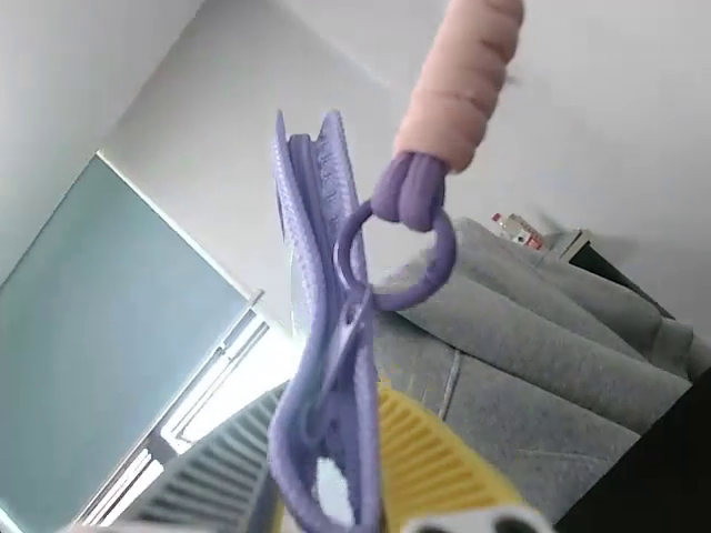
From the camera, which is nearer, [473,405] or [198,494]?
[198,494]

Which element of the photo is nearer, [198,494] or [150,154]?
[198,494]

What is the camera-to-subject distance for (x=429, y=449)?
95 mm

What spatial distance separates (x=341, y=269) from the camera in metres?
0.125

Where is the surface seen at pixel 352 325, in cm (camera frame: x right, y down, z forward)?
(0.2, 1.4, 11.2)

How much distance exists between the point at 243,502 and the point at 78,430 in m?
2.437

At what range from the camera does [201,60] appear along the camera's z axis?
156.3 cm

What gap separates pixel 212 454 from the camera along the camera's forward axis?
3.34 inches

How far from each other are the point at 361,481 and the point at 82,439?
7.985 ft

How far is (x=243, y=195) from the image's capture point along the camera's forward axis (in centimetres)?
159.3

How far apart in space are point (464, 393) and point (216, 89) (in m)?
1.403

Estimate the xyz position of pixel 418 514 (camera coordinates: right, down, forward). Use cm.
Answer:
(1.2, 4.3, 8.5)

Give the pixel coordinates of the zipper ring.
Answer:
(406,250)

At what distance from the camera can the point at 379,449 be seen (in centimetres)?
9.7

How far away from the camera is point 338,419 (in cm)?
10.0

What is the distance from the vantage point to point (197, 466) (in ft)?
0.269

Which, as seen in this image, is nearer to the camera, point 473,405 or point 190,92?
point 473,405
